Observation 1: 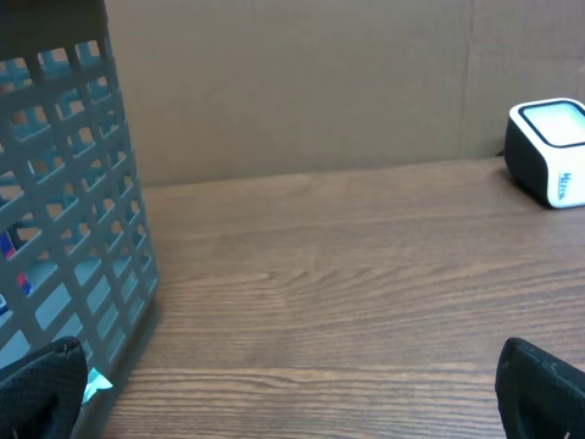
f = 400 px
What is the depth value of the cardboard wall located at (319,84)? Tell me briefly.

It's roughly 0.576 m from the lens.

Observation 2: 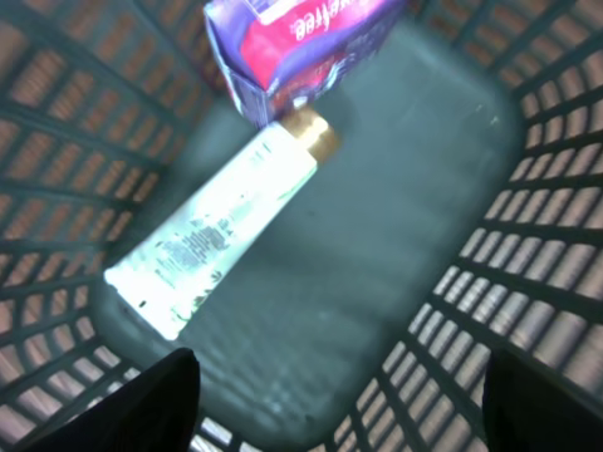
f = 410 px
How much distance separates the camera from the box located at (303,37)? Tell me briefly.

About 0.216 m from the camera.

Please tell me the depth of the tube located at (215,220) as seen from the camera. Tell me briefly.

I'd say 0.306 m.

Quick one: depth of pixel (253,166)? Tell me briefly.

It's about 0.301 m away.

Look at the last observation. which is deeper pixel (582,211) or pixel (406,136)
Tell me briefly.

Pixel (406,136).

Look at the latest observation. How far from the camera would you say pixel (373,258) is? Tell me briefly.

Depth: 0.336 m.

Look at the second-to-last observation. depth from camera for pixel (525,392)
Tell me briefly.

Roughly 0.078 m.

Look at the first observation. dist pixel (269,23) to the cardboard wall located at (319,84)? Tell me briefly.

It's about 0.107 m.

